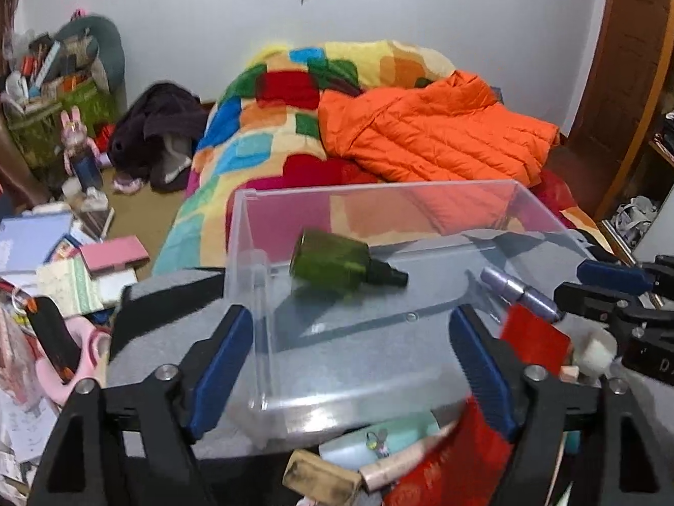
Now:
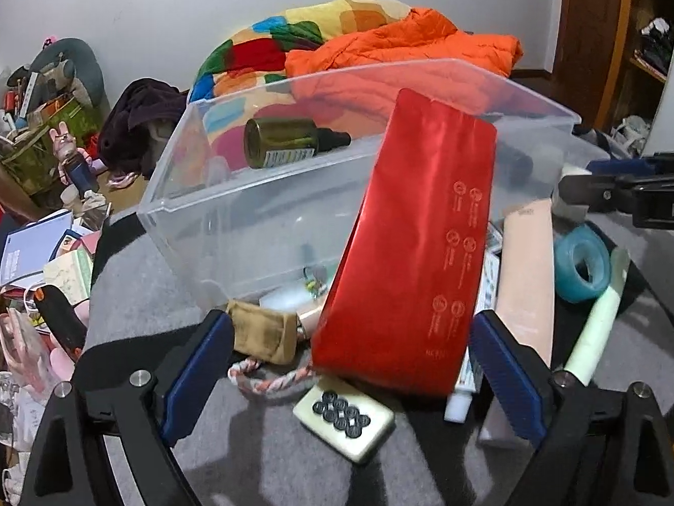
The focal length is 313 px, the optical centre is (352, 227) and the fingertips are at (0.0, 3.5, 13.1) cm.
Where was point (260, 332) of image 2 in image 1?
[328, 487]
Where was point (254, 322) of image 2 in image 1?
[322, 478]
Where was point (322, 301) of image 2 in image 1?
[385, 466]
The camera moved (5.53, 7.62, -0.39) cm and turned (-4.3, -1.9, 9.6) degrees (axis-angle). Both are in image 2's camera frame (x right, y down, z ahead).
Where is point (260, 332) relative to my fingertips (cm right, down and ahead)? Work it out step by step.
Same point in image 1: (328, 487)
Lens distortion: too large to triangulate
Depth ≈ 13.2 cm
Right of the camera ≈ -4.2 cm
Down from the camera ≈ 4.7 cm
From the fingertips = (right, down, depth) − fingertips = (-4.2, 4.7, 13.2) − (0.0, 3.5, 13.1) = (-4.2, 1.2, 0.1) cm
If I closed now, would that point be between the fingertips? maybe
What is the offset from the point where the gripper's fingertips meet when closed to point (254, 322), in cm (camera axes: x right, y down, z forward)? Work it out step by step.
Same point in image 1: (322, 478)
Lens distortion: too large to triangulate
Depth ≈ 13.5 cm
Right of the camera ≈ -4.5 cm
Down from the camera ≈ 4.4 cm
From the fingertips = (right, down, depth) − fingertips = (-4.5, 4.4, 13.5) − (0.0, 3.5, 13.1) = (-4.5, 0.9, 0.4) cm
If I closed now, would that point be between the fingertips? maybe
